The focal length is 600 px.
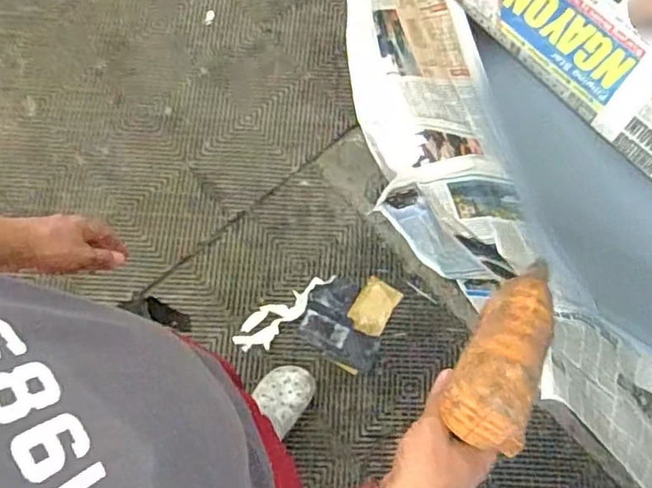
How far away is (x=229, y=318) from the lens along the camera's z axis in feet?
4.875

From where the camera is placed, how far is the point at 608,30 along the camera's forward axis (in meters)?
0.481

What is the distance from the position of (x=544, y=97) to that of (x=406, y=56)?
0.256 metres

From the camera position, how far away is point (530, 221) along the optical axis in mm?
722

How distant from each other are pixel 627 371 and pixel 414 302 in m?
0.717

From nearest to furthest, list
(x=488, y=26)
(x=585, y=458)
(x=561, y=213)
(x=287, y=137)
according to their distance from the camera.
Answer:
(x=488, y=26) < (x=561, y=213) < (x=585, y=458) < (x=287, y=137)

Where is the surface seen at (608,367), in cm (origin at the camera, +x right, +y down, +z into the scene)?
(40.0, 17.5, 80.3)

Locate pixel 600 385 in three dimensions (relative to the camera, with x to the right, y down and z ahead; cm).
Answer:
(41.0, 21.1, 84.6)

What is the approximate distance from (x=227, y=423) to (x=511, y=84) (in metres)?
0.424

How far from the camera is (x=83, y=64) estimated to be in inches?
69.26

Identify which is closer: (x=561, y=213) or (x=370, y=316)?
(x=561, y=213)

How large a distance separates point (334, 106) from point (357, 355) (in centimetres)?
68.3

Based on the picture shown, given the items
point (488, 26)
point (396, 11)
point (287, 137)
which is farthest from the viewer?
point (287, 137)

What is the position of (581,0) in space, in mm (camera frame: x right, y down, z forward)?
(217, -207, 487)

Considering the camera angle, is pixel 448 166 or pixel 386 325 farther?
pixel 386 325

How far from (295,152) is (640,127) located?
1193mm

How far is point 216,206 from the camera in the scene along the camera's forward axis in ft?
5.234

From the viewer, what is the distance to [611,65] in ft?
1.607

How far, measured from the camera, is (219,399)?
1.500 feet

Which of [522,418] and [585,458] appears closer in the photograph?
[522,418]

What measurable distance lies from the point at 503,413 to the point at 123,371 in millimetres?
269

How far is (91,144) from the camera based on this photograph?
165.8 cm

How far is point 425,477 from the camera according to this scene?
0.454 metres
